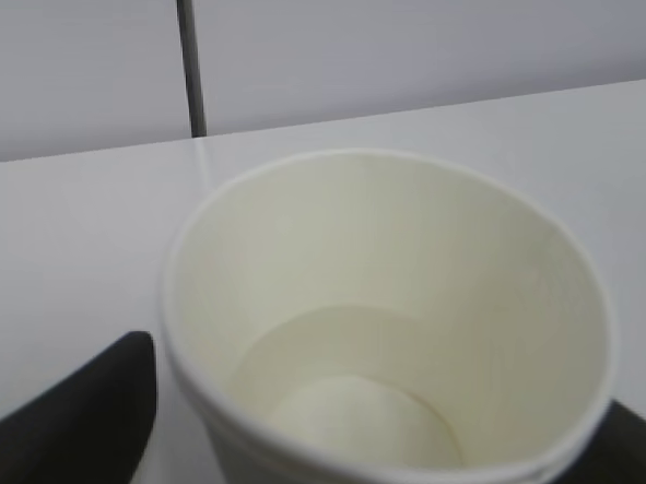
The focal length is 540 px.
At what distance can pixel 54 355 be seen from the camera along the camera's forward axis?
6.86 inches

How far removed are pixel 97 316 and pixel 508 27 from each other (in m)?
0.294

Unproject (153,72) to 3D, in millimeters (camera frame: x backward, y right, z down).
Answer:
(-272, -87, -87)

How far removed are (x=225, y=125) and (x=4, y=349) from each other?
0.556ft

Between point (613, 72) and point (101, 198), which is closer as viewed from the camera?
point (101, 198)

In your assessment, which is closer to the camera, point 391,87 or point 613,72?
point 391,87

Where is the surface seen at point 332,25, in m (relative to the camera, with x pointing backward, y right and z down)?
(-0.292, 0.005, -0.119)

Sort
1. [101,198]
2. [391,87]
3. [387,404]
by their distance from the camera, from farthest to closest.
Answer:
[391,87]
[101,198]
[387,404]

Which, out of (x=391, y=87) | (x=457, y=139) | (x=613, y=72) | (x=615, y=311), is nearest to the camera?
(x=615, y=311)

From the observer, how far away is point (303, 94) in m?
0.311

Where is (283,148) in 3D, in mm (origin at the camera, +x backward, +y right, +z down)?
(-288, -21, -51)

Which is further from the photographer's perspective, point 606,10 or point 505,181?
point 606,10

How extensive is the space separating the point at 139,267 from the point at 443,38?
22.9 centimetres

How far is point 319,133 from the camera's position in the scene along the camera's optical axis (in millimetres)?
302

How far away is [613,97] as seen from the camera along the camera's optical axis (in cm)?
35.7

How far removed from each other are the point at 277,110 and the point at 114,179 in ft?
0.335

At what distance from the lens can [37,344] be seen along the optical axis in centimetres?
17.7

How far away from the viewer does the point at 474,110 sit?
0.333 metres

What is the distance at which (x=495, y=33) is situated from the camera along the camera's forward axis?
33.7 centimetres

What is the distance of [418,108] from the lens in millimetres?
351

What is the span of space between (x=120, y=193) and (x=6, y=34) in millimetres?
89

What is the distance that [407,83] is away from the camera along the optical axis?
33.5 centimetres

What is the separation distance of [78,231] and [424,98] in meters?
0.226
